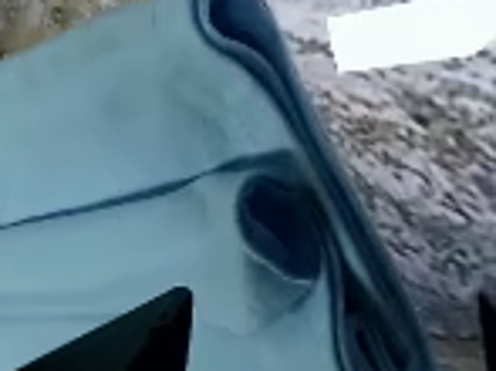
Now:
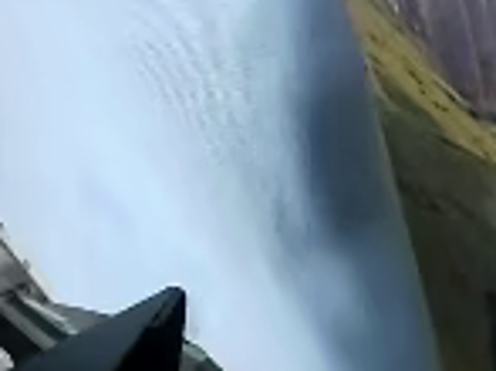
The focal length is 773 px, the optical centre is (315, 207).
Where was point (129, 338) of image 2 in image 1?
on the gripper
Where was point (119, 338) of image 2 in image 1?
on the gripper
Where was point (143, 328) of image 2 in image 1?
on the gripper
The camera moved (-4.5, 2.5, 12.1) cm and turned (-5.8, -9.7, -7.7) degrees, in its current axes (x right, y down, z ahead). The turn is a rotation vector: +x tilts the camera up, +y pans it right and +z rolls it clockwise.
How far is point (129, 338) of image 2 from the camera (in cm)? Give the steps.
Match in image 1: it moves with the camera, so can't triangulate
Depth ≈ 13.5 cm
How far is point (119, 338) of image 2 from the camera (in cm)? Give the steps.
Match in image 1: it moves with the camera, so can't triangulate
Depth ≈ 13.4 cm
